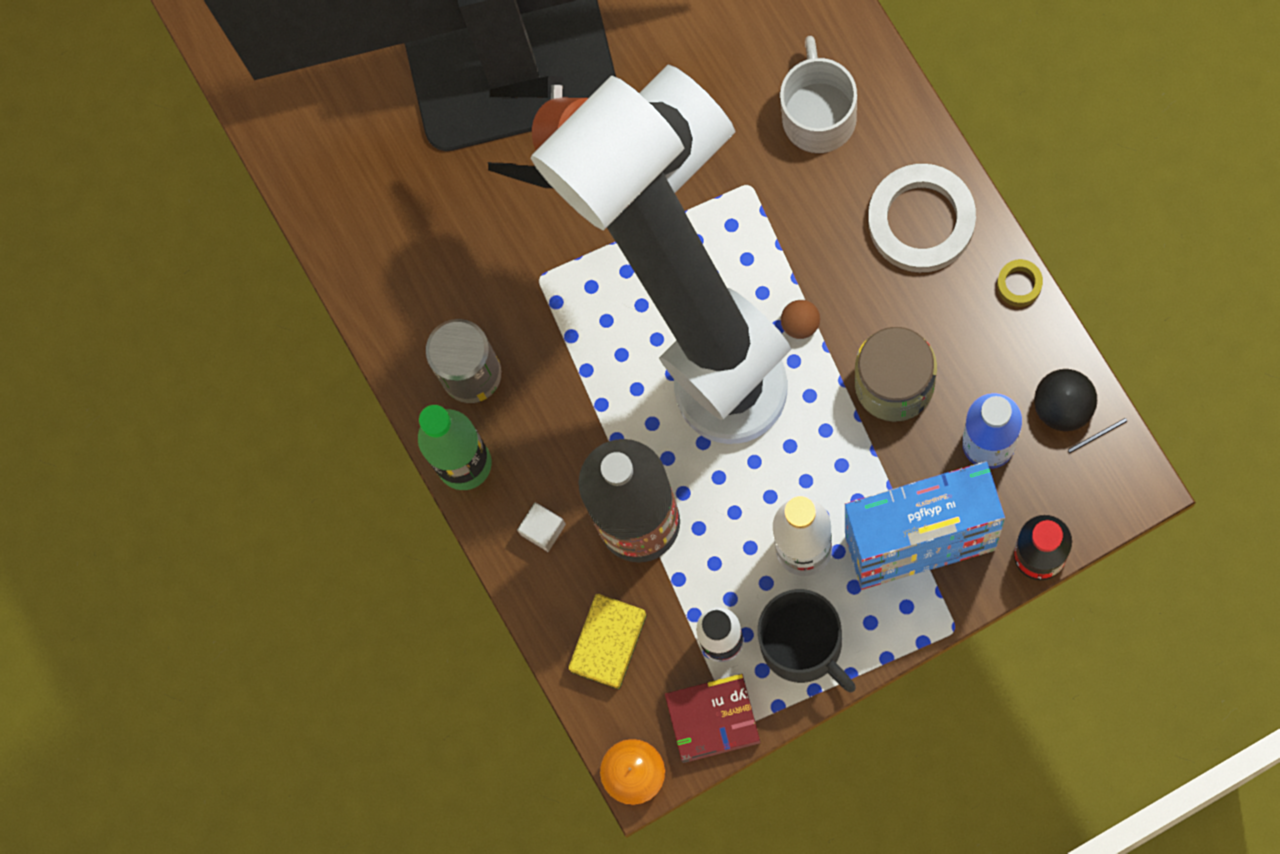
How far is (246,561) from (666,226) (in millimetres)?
1537

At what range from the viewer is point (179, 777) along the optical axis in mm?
3980

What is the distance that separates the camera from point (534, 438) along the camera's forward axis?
3.148 m

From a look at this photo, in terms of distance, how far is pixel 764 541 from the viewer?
10.194 ft

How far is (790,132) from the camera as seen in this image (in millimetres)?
3165

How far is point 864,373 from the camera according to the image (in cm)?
303.6

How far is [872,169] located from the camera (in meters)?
3.181

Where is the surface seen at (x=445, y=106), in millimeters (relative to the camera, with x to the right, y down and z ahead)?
(-215, -354, 3220)

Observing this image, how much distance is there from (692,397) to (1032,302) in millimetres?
381

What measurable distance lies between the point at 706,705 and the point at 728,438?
0.935 feet

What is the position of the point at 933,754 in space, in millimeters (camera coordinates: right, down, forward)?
(394, 440, 3913)

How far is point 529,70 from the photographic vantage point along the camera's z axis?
10.454 feet

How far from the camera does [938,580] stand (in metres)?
3.086

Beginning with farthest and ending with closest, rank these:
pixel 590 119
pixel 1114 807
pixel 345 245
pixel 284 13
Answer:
pixel 1114 807 > pixel 345 245 > pixel 284 13 > pixel 590 119

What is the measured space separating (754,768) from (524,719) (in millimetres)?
319

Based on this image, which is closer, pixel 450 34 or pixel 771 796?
pixel 450 34

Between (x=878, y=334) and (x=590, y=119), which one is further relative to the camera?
(x=878, y=334)
